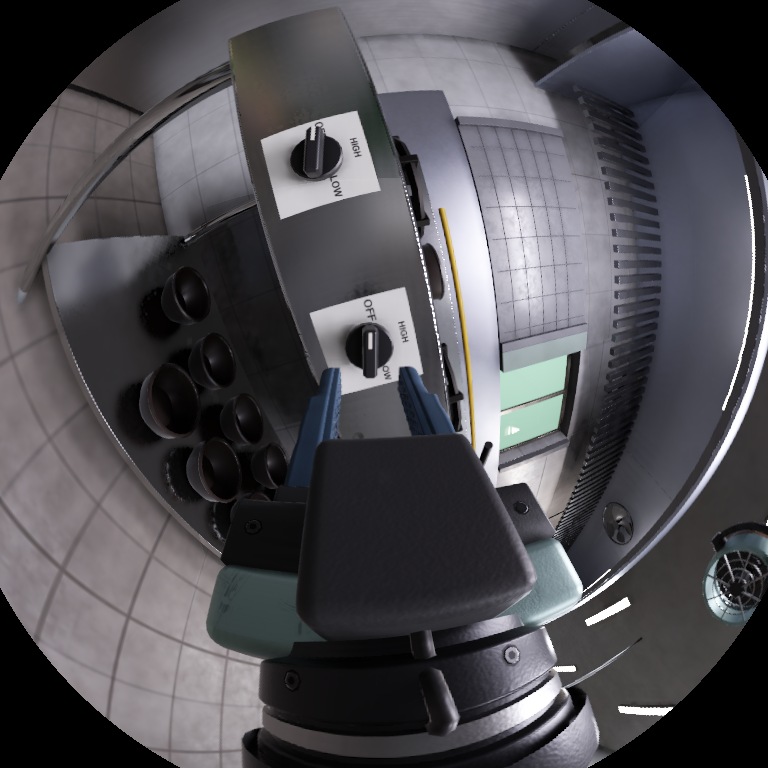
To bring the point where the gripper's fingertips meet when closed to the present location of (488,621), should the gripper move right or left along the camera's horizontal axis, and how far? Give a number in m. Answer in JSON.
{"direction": "right", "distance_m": 0.026}

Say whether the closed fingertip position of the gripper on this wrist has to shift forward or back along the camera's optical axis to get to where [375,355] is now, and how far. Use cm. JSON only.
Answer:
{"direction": "forward", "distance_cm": 3.7}

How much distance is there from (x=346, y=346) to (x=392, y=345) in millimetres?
39

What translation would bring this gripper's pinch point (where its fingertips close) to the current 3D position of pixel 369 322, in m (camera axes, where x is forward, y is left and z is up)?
(0.050, 0.003, 0.049)

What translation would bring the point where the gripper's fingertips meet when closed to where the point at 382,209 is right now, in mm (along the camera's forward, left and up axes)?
(10, -8, 137)

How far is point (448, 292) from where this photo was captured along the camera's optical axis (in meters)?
0.835

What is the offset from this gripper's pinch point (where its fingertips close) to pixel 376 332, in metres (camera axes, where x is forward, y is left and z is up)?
(0.030, -0.003, 0.036)

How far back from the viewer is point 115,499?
1.169 ft

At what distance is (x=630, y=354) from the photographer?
933 mm

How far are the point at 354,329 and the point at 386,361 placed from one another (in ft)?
0.130

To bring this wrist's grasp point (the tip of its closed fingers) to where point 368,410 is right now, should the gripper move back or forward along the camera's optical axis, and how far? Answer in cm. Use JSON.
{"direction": "forward", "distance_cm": 9.4}

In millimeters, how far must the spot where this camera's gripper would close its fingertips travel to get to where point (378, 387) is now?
84

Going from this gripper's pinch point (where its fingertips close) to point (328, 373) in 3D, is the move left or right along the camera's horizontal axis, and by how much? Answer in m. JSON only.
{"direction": "left", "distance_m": 0.024}

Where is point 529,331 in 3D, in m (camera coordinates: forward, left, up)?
(1.019, -0.642, 0.232)

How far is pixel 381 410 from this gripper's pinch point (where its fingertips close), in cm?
10.1

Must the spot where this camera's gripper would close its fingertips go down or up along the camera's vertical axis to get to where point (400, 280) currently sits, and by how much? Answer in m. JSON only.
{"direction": "up", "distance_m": 0.083}

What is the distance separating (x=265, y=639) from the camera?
0.089 feet

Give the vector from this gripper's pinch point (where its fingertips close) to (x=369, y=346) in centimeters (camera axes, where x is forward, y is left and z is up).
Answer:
(3.2, 0.2, 2.5)

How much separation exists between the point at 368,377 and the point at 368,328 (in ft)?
0.132

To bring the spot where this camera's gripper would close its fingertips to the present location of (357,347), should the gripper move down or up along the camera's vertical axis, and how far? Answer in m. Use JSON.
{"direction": "up", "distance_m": 0.027}
